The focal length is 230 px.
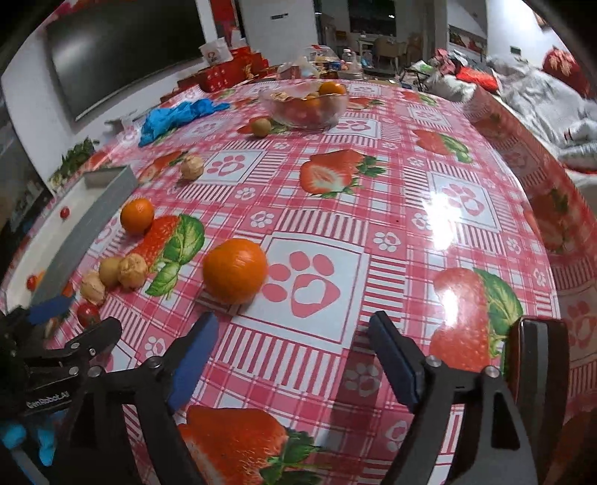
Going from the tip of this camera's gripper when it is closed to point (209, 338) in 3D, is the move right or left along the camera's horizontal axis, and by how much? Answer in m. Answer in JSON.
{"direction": "left", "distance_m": 0.040}

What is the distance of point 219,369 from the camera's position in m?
0.11

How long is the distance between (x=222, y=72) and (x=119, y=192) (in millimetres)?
2152

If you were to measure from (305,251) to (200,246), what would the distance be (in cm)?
8.3

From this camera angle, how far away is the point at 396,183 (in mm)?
189

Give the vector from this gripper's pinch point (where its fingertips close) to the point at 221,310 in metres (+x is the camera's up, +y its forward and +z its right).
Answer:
(0.002, 0.007, -0.046)

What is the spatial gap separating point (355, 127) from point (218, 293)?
27.3 cm

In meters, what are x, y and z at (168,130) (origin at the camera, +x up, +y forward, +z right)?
(0.263, 0.381, -0.261)

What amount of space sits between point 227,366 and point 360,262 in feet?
0.34

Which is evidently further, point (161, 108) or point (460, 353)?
point (161, 108)

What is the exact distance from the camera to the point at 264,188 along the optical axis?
204 millimetres

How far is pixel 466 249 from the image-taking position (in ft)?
0.46

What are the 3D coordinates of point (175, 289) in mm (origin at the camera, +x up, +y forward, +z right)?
(-25, 150, -84)

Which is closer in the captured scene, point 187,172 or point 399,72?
point 187,172

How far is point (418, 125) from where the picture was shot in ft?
0.89

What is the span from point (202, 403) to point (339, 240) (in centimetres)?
13.7

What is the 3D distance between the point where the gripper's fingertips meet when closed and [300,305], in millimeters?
9

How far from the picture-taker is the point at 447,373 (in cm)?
5.8

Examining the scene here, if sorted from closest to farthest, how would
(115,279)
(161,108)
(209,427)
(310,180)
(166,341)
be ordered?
(209,427) < (166,341) < (115,279) < (310,180) < (161,108)

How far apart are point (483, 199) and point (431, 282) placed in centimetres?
13.2

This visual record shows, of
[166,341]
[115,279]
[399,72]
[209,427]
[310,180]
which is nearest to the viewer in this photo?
[209,427]

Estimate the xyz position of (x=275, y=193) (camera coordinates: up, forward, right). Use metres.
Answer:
(0.054, 0.198, -0.015)

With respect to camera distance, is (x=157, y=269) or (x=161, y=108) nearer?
(x=157, y=269)

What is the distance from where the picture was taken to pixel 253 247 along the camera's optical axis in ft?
0.40

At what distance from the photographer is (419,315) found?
11.8 cm

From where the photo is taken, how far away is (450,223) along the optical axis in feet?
0.51

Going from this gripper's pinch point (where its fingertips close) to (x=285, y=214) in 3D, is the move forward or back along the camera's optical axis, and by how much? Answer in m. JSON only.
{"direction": "forward", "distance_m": 0.050}
